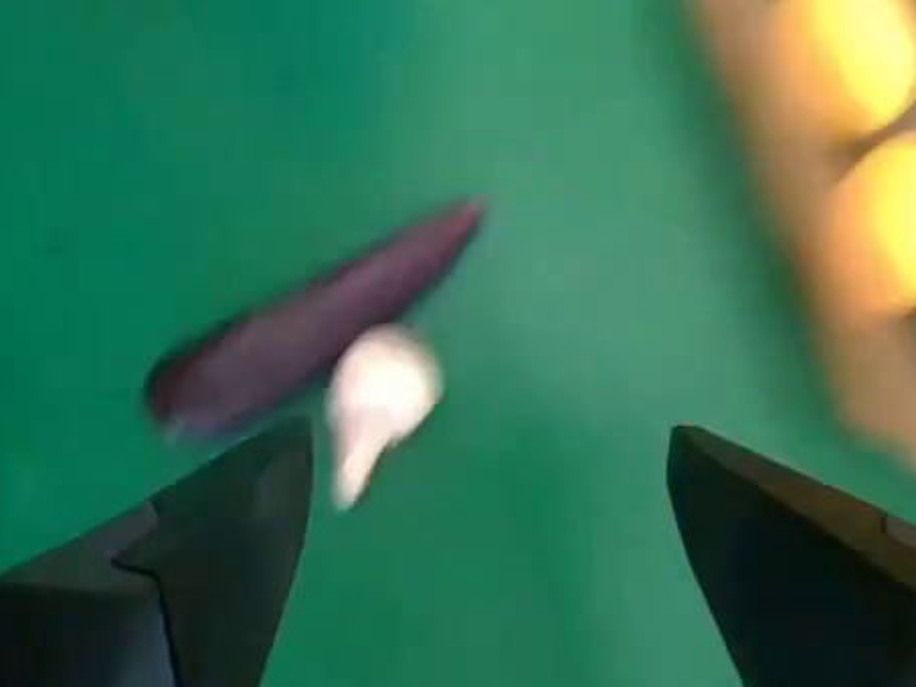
Would you need to slide right to line up with the long purple eggplant at column 229, row 374?
No

How far ahead of your fingertips is the garlic bulb at column 387, row 382, counting only the way the gripper faces?
13 centimeters

Give the depth of the long purple eggplant at column 229, row 374 relative to the camera.
25 centimeters

What's the sideways correction so the jaws line up with the garlic bulb at column 387, row 382?
Left by 3 centimeters

